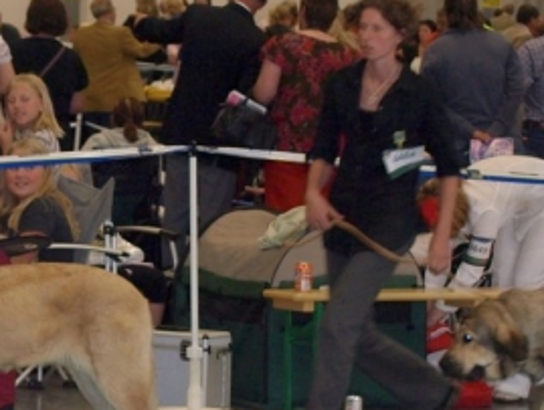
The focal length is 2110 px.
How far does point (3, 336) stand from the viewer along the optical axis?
691 cm

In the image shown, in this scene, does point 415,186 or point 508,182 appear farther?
point 508,182

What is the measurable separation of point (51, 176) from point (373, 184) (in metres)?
2.49

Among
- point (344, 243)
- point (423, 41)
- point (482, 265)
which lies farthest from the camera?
point (423, 41)

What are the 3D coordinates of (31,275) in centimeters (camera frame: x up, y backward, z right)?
(-23, -699, -80)

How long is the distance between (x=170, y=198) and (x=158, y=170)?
9.89 ft

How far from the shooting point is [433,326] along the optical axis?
32.1 ft

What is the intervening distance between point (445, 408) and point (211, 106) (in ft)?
8.48

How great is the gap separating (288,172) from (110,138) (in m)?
2.00

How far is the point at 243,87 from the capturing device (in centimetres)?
1017

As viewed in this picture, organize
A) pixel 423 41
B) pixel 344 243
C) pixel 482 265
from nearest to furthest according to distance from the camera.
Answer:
pixel 344 243, pixel 482 265, pixel 423 41

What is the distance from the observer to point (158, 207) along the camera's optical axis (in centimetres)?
1293

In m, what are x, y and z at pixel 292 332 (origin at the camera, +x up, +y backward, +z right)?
(-0.56, -9.36, 0.09)

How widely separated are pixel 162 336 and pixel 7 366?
2.03 m

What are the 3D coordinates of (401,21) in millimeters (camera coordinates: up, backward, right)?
(654, -7557, 460)

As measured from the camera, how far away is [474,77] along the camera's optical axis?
10576mm

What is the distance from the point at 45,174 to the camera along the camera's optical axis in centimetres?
967

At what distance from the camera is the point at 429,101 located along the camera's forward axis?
766 centimetres

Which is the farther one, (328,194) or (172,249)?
(172,249)

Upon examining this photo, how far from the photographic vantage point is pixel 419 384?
794 centimetres

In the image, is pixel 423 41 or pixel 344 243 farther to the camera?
pixel 423 41

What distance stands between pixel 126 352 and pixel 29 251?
2.38m

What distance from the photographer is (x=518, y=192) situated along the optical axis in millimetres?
9639
